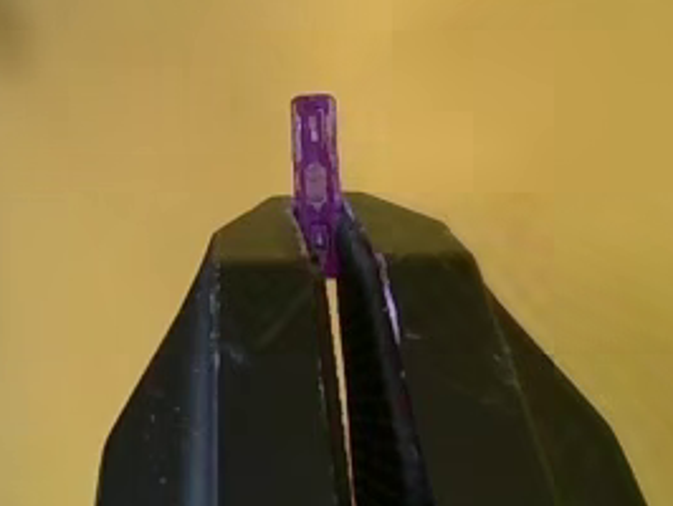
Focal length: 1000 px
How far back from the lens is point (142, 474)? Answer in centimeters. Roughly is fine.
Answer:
6 centimeters
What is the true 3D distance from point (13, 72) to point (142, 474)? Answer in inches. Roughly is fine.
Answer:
6 inches
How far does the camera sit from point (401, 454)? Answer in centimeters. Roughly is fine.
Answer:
7 centimeters
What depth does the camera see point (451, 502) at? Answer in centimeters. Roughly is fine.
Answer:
6 centimeters
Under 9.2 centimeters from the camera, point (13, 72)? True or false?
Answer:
false
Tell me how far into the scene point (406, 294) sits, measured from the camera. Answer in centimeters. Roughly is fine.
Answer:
8 centimeters
